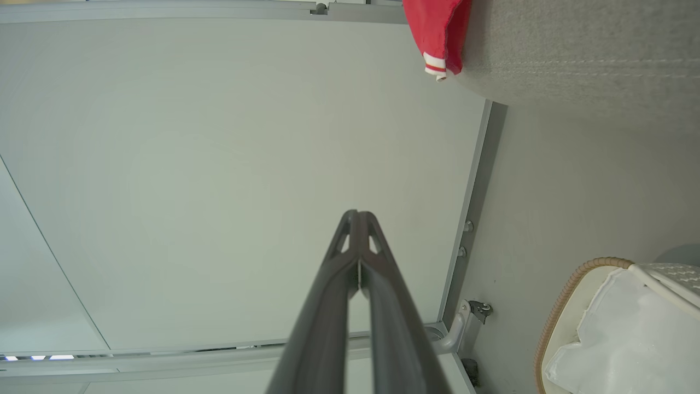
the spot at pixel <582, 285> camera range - 36.1 cm.
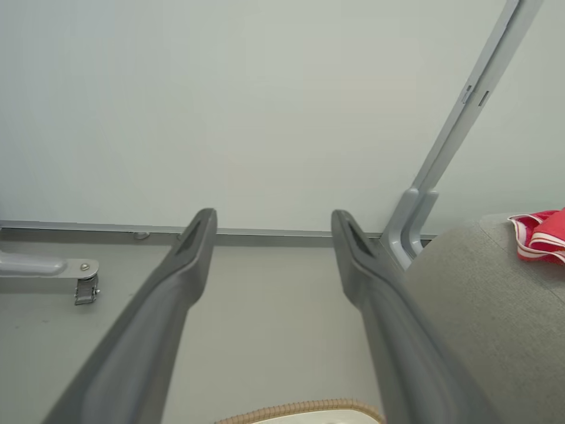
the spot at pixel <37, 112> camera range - 48.3 cm.
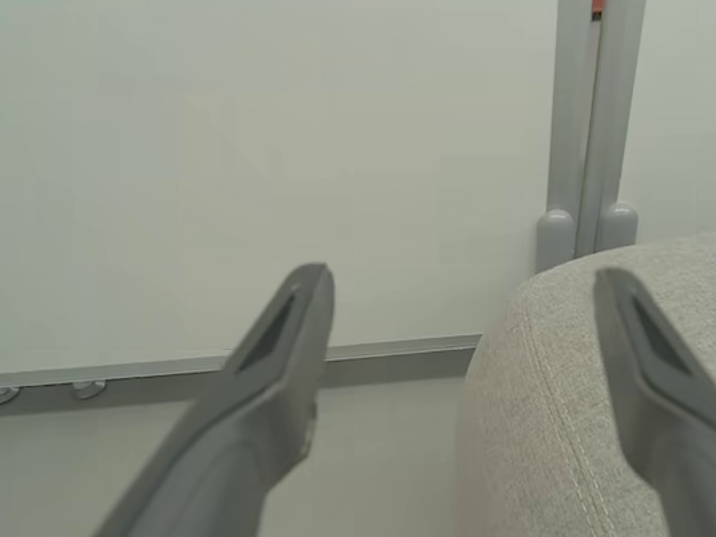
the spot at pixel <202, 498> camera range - 7.1 cm.
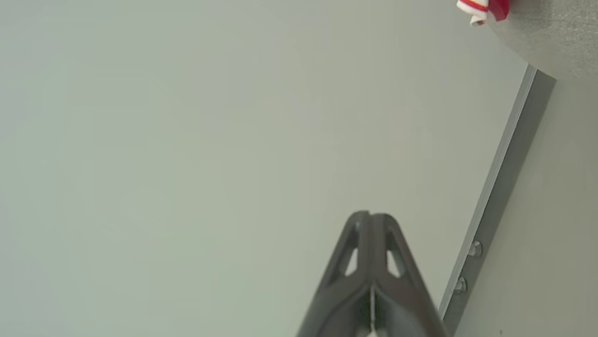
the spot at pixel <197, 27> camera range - 65.9 cm.
